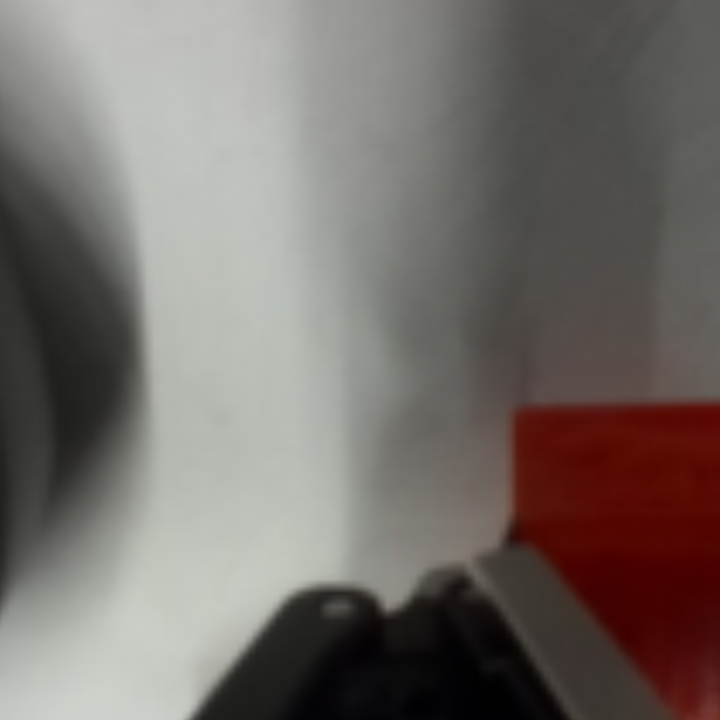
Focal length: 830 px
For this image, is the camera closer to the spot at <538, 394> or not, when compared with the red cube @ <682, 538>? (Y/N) N.
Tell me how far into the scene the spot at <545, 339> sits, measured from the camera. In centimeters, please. 19.3 centimeters.
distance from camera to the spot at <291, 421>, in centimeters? 20.7 centimeters.
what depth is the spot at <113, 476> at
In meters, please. 0.217 meters.
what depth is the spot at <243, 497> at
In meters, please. 0.214 meters.
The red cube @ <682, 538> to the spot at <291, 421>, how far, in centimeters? 11.2 centimeters.
